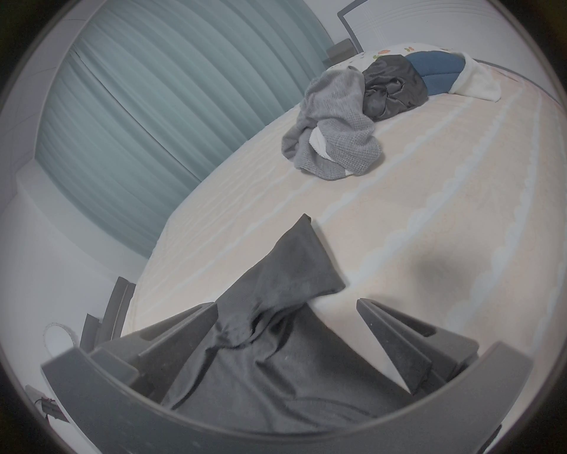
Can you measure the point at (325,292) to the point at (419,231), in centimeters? 9.5cm
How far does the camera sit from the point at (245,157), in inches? 24.1in
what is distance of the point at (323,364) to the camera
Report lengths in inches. 3.1in
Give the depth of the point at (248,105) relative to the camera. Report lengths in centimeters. 101.3cm
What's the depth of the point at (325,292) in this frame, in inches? 4.6in
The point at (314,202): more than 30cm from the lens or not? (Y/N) N
